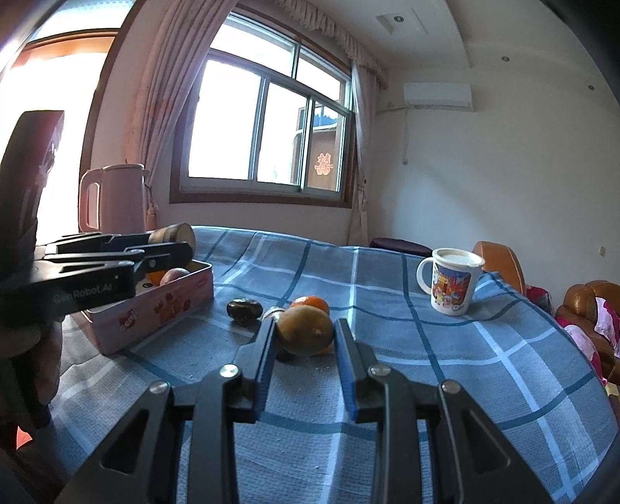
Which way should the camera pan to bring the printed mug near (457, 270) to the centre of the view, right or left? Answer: Right
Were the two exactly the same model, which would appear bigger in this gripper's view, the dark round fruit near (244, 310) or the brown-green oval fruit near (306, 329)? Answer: The brown-green oval fruit
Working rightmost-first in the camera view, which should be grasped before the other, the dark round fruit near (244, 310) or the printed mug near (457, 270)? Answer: The printed mug
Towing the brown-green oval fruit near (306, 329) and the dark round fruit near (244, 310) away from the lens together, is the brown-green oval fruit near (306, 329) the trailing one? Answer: Yes
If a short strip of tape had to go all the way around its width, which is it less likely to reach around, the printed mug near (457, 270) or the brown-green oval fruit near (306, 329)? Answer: The printed mug
